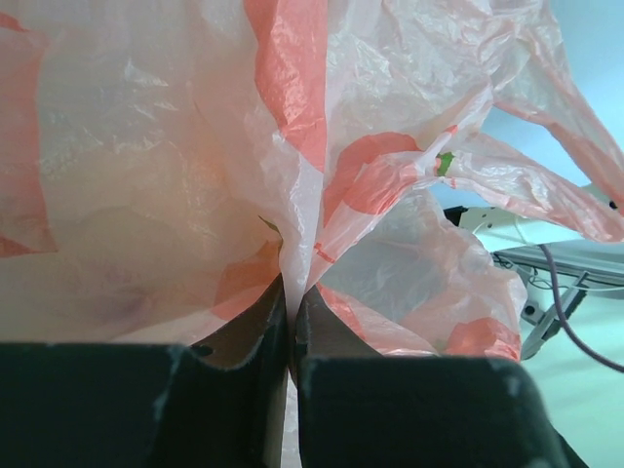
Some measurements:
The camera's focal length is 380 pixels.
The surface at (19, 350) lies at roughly thirty-four millimetres from the camera.
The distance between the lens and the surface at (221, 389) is forty-six millimetres.
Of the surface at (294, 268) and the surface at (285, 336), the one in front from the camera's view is the surface at (285, 336).
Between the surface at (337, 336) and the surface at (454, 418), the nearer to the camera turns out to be the surface at (454, 418).
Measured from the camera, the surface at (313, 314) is one hundred one millimetres away.
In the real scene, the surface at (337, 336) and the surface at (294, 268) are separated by forty-six millimetres, point to point.
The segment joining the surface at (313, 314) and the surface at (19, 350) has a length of seventy-three millimetres.
